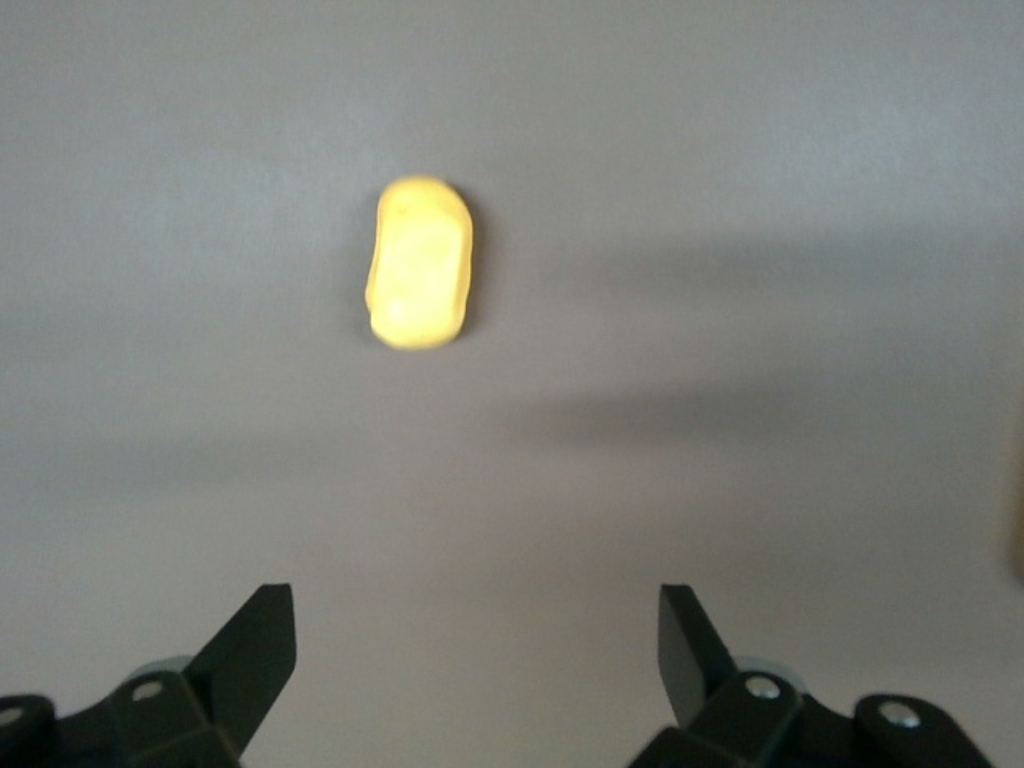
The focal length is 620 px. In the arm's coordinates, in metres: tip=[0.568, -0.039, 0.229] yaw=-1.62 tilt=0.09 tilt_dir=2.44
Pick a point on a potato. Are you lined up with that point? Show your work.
Potato: at (420, 264)
Going straight down, the gripper lands at: (519, 433)
Offset right in the image ~ -0.046 m
Offset up in the image ~ 0.102 m
Image right, in the arm's axes = (cos(yaw), sin(yaw)) = (cos(-1.62), sin(-1.62)) = (-0.049, -0.999)
Image up, in the arm's axes = (-sin(yaw), cos(yaw)) = (0.999, -0.049)
Move = offset right * image right + offset up * image up = -0.046 * (-0.049, -0.999) + 0.102 * (0.999, -0.049) = (0.104, 0.041) m
New position = tip + move = (0.568, -0.039) + (0.104, 0.041) = (0.672, 0.002) m
Length of the move = sqrt(0.104**2 + 0.041**2) = 0.112 m
Lined up (within 0.02 m)? 0.112 >= 0.02, so no
